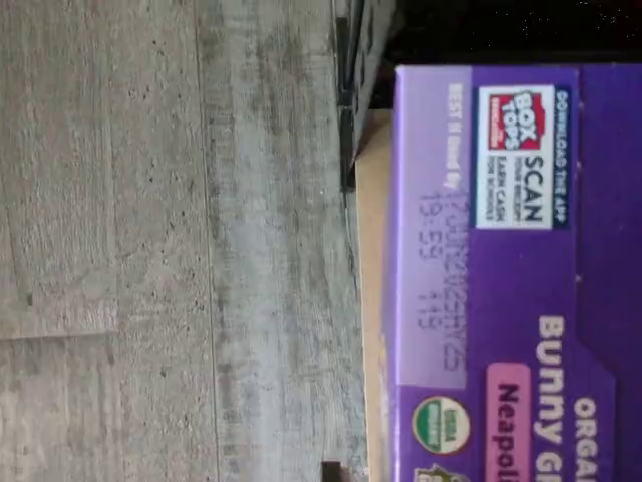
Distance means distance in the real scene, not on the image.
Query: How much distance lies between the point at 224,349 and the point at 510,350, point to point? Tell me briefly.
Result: Close to 285 mm.
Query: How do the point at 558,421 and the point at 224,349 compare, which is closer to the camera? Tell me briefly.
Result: The point at 558,421.
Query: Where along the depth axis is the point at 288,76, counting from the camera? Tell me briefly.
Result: 382 mm from the camera.
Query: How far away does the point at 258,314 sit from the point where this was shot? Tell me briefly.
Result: Looks like 376 mm.
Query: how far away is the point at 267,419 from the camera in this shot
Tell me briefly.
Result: Close to 374 mm.
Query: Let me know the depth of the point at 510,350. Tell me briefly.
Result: 110 mm or so.
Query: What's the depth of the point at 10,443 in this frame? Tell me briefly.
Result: Looks like 369 mm.
